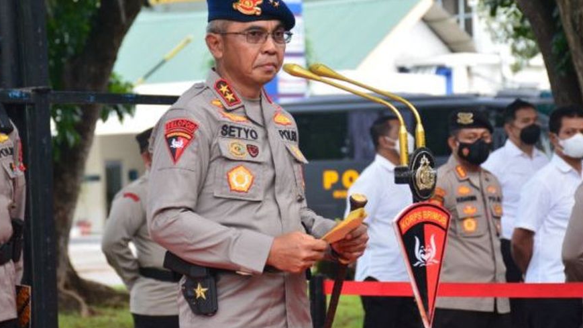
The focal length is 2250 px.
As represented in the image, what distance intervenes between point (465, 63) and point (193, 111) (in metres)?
55.8

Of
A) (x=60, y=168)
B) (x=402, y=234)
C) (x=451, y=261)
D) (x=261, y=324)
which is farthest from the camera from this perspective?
(x=60, y=168)

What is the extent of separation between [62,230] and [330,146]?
61.7ft

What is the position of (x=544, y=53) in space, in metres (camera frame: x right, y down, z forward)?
(1.85, -0.80, 16.45)

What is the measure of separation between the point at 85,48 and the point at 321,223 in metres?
14.7

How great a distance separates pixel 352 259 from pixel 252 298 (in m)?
0.35

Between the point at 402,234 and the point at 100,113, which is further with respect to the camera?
the point at 100,113

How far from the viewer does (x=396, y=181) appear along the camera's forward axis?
795 centimetres

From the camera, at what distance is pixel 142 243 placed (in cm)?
1268

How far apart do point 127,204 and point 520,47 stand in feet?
135

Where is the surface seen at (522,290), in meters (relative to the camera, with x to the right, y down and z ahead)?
(1.21, 0.66, 11.79)

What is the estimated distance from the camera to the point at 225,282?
6.95 meters

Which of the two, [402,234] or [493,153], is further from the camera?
[493,153]

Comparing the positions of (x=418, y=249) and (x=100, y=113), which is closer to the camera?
(x=418, y=249)

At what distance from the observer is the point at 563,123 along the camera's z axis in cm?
1393

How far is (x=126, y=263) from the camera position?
12529mm

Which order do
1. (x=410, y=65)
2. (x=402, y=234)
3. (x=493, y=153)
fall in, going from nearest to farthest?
(x=402, y=234)
(x=493, y=153)
(x=410, y=65)

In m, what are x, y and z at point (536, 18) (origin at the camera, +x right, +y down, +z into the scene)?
(1.78, -1.06, 16.42)

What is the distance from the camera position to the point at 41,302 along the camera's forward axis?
951 cm

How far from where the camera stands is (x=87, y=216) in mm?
68290

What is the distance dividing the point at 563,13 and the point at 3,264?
7.18 meters

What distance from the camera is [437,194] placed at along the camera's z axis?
12.8 meters

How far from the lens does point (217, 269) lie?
691cm
